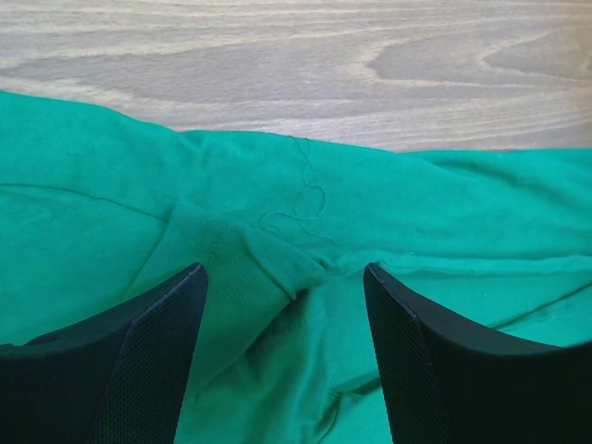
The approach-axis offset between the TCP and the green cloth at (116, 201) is 24 mm.
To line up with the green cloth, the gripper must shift left.
